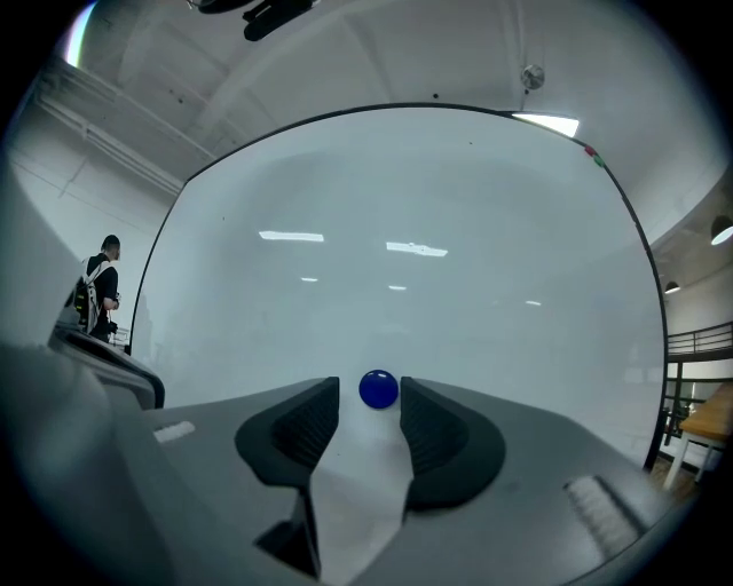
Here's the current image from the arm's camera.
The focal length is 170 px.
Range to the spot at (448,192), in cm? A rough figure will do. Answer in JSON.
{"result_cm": 15}
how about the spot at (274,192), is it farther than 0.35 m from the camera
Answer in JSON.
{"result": false}
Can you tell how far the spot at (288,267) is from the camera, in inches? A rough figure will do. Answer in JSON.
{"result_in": 6}
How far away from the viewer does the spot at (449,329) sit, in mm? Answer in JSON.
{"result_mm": 120}
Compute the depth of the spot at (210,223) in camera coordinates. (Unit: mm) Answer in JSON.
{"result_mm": 224}
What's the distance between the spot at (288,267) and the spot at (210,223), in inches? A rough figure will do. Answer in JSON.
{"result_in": 9}
